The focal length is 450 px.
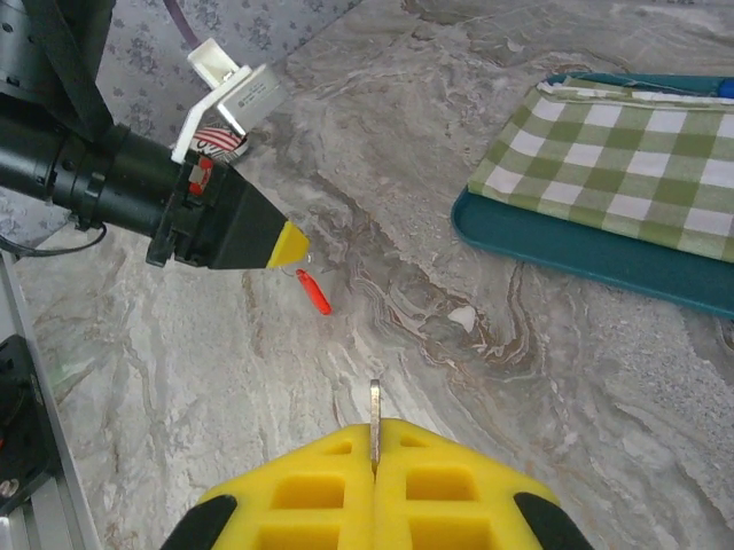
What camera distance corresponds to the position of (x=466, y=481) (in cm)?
7.1

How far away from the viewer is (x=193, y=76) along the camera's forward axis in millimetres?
675

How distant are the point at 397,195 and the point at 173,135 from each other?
1.488 ft

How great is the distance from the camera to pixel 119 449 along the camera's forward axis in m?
0.353

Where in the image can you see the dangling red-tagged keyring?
(313,293)

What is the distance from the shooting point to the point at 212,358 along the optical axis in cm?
37.8

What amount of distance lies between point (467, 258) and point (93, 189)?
0.256 meters

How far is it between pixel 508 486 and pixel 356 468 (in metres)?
0.023

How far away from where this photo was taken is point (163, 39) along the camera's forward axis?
628mm

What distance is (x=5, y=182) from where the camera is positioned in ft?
0.756

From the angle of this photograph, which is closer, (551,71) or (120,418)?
(120,418)

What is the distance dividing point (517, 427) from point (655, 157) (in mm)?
237

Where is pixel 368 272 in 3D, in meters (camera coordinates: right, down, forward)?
(0.000, -0.003, 0.378)

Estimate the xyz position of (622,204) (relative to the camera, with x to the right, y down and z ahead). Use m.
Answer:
(0.184, -0.052, 0.323)

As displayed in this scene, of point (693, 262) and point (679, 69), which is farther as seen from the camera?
point (679, 69)

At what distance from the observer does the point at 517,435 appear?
26.5 cm

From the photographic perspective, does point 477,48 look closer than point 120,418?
No

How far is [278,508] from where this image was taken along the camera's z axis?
0.063 m

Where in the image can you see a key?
(374,403)
